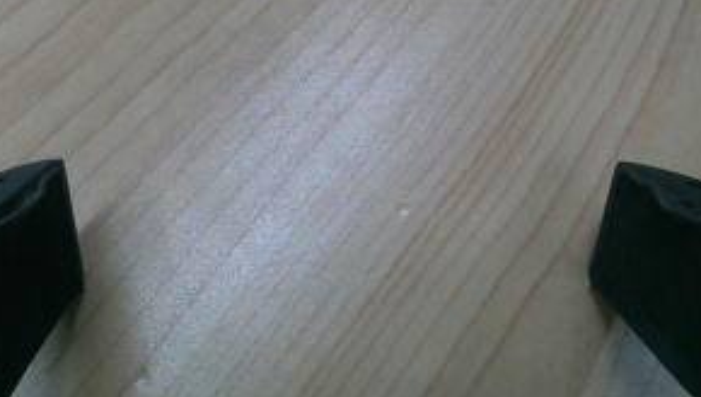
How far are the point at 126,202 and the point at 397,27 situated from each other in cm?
7.0

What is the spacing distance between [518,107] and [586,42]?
25mm

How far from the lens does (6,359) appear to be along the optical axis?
0.212 ft

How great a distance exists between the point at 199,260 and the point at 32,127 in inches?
1.79

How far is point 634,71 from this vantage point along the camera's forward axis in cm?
12.1

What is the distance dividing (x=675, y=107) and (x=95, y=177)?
4.79 inches

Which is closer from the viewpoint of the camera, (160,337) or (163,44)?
(160,337)

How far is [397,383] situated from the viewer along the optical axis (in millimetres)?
92

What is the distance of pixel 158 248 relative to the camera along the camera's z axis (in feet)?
0.31

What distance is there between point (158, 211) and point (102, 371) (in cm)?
3.0

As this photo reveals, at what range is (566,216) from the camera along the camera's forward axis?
0.11 m

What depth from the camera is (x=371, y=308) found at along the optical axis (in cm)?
9.6

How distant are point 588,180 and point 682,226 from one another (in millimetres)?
36

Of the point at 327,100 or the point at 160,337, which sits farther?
the point at 327,100

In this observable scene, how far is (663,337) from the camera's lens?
7.9cm

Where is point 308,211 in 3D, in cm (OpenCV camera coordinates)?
(-0.8, 0.3, 10.1)

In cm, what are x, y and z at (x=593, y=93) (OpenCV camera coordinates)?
(5.2, -2.3, 11.7)

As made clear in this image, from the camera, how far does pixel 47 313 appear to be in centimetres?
7.3

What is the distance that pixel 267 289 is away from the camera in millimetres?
95

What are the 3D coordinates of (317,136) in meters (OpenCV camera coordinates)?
(-0.007, -0.013, 0.107)
